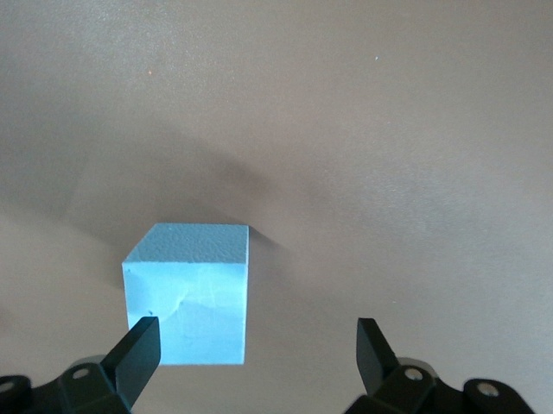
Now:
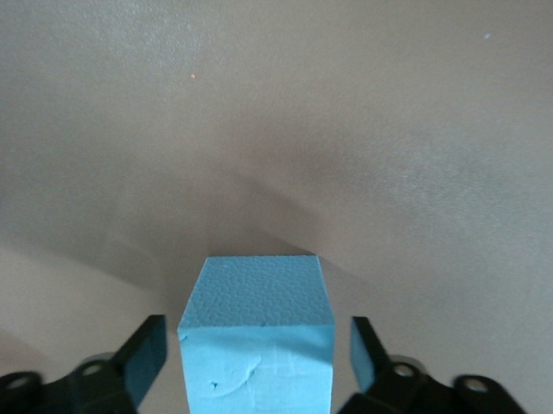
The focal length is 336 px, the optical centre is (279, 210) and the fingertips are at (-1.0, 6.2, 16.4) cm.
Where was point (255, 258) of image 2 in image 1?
[196, 224]
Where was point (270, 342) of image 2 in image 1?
[195, 277]
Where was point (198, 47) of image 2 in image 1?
[155, 50]
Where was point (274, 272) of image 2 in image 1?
[209, 233]
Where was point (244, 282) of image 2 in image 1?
[183, 238]
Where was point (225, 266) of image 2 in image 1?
[170, 229]
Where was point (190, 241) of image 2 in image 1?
[142, 208]
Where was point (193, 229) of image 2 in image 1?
[145, 198]
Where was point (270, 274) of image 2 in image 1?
[205, 234]
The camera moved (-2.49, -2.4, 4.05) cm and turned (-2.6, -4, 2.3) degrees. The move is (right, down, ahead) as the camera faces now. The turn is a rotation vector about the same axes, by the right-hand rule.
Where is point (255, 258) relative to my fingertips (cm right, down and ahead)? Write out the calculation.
Match in image 1: (196, 224)
Lens distortion: small
Without the rotation = (196, 224) rotated by (2.6, 4, -2.3) degrees = (221, 211)
Shift in y = 211 − 258 = -47 px
Pixels from centre = 211 − 210 = 1 px
Depth = (focal length × move down − pixels from centre × move ahead) / shift = (336 × (-2.4) − 1 × 4.05) / (-47) = (-806.4 − 4.05) / (-47) = -810.45 / (-47) = 17.2 cm
Right of the camera = (x − centre x) × depth / focal length = (255 − 279) × 17.2 / 336 = -1.2 cm
Down from the camera = (y − centre y) × depth / focal length = (258 − 210) × 17.2 / 336 = 2.5 cm
Offset = (right, down, depth) − fingertips = (-1.2, 2.5, 17.2) − (-1.0, 6.2, 16.4) = (-0.2, -3.7, 0.8) cm
Between the fingers? no
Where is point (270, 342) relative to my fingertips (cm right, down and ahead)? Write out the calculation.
Match in image 1: (195, 277)
Lens distortion: small
Without the rotation = (195, 277) rotated by (2.6, 4, -2.3) degrees = (222, 263)
Shift in y = 263 − 342 = -79 px
Pixels from centre = 263 − 210 = 53 px
Depth = (focal length × move down − pixels from centre × move ahead) / shift = (336 × (-2.4) − 53 × 4.05) / (-79) = (-806.4 − 214.65) / (-79) = -1021.05 / (-79) = 12.9 cm
Right of the camera = (x − centre x) × depth / focal length = (270 − 279) × 12.9 / 336 = -0.3 cm
Down from the camera = (y − centre y) × depth / focal length = (342 − 210) × 12.9 / 336 = 5.1 cm
Offset = (right, down, depth) − fingertips = (-0.3, 5.1, 12.9) − (-1.0, 6.2, 16.4) = (0.7, -1.1, -3.5) cm
Between the fingers? maybe
